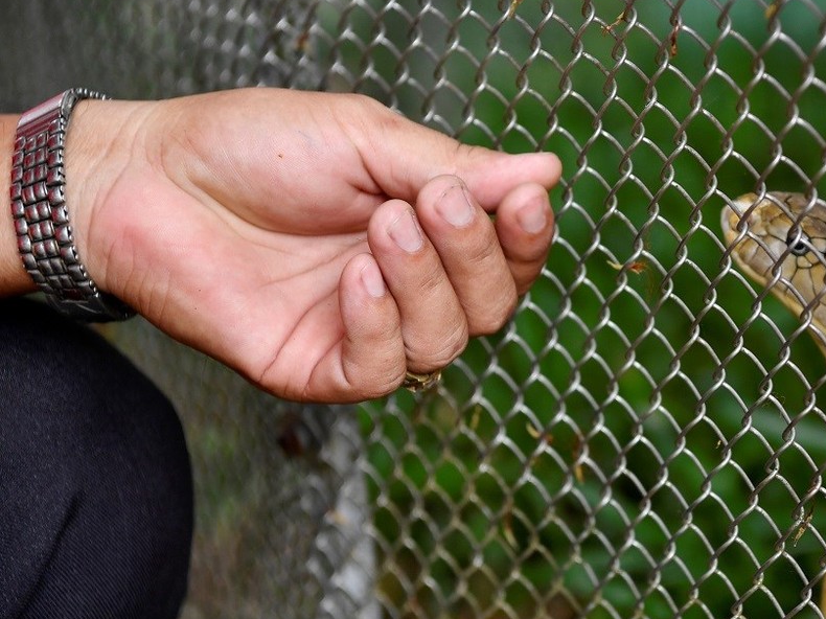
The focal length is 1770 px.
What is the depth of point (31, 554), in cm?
52.0
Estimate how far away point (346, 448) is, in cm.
62.3
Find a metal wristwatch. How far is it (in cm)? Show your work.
Position in the image: (51, 213)
Edges: (33, 110), (75, 318)
Span in pixels = √((75 − 33)² + (318 − 110)²) = 212 px
Real span ≈ 6.0 cm
Depth = focal length × real span ÷ span in pixels = 1770 × 6.0 ÷ 212 = 50.1 cm
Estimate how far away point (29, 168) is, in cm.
50.1
